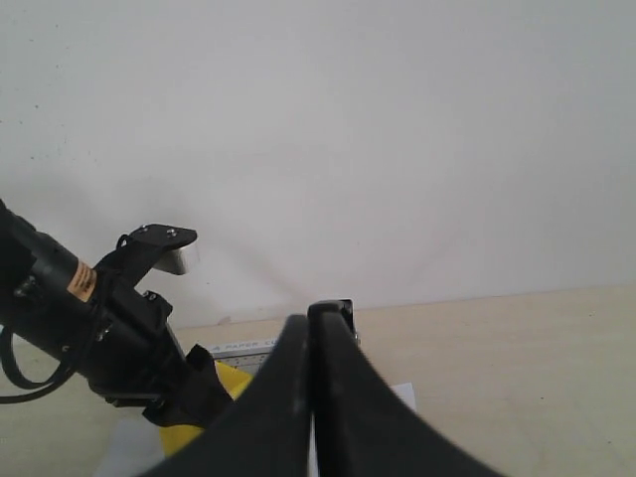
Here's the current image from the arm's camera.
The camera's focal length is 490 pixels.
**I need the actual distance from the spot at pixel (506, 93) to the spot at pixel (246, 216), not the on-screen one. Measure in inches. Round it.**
Estimated: 14 in.

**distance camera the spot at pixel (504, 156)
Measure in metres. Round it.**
Close to 0.61 m.

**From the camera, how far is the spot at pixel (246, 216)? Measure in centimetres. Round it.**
Looks like 66 cm.

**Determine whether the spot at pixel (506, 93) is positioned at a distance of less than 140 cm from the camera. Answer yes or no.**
Yes

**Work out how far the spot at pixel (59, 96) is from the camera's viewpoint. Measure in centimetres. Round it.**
Looks like 63 cm.

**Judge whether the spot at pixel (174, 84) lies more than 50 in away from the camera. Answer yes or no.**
No

